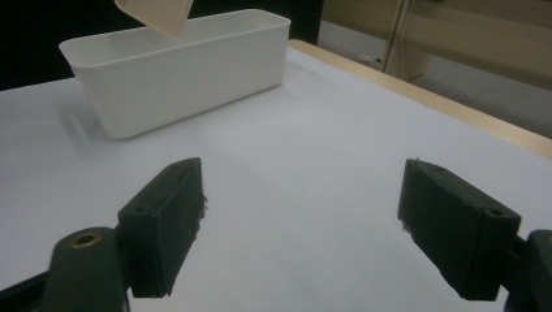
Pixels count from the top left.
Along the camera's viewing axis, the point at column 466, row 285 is 2.9 inches out.
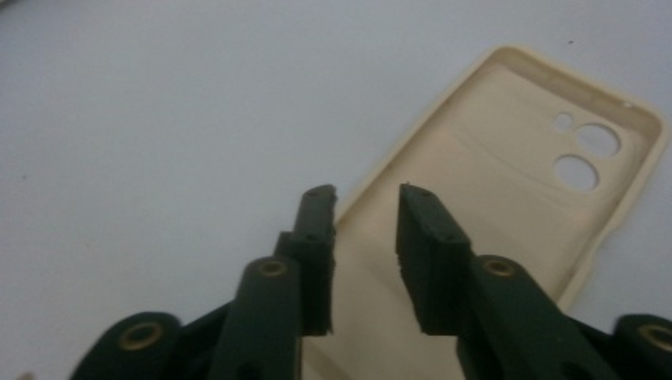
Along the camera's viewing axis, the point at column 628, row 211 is 5.1 inches out.
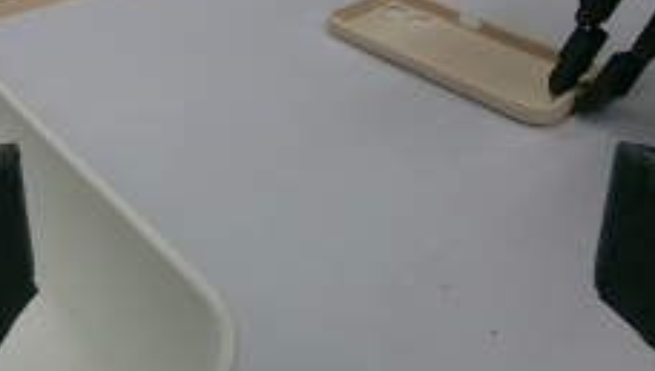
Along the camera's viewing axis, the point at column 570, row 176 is 13.0 inches out.
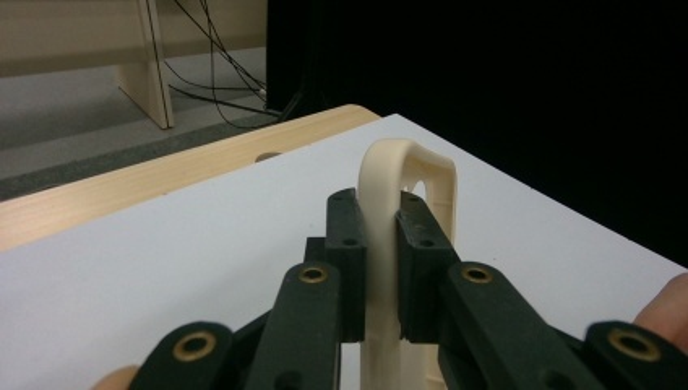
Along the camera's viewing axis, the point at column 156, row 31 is 52.6 inches out.
